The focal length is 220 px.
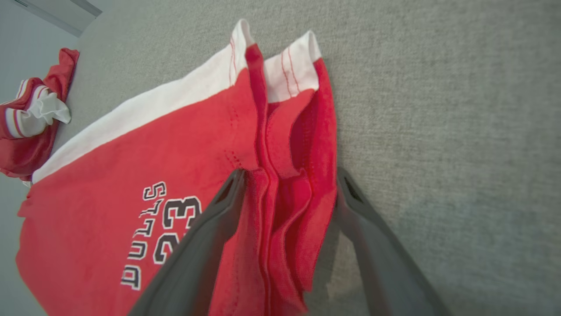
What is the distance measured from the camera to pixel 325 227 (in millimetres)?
84

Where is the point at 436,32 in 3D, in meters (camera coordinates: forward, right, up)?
(0.086, 0.064, 0.051)

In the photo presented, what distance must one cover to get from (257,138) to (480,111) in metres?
0.084

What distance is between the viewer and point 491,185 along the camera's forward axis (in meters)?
0.069

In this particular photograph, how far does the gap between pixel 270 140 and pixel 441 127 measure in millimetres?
65

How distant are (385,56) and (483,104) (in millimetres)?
41

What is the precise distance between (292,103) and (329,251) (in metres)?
0.065

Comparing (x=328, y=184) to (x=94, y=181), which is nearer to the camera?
(x=328, y=184)

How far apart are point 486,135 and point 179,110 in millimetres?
141

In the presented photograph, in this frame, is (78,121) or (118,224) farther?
(78,121)

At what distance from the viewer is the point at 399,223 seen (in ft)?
0.259

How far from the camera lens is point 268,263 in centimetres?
8.8

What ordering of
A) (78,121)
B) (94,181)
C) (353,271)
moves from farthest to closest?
1. (78,121)
2. (94,181)
3. (353,271)

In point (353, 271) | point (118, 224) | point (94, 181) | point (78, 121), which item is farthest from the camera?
point (78, 121)

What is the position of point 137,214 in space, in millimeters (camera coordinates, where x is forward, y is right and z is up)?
(133, -89, -36)

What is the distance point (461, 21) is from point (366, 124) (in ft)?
0.178

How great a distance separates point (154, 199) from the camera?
12.7 cm

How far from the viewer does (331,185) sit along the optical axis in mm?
89

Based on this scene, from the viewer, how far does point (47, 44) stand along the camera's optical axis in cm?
68.0

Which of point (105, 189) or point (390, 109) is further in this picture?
point (105, 189)

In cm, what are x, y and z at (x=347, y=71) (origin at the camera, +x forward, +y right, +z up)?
(10.1, 3.1, 4.0)

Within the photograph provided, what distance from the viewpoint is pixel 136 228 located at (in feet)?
0.422

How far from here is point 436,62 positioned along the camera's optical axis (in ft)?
0.275
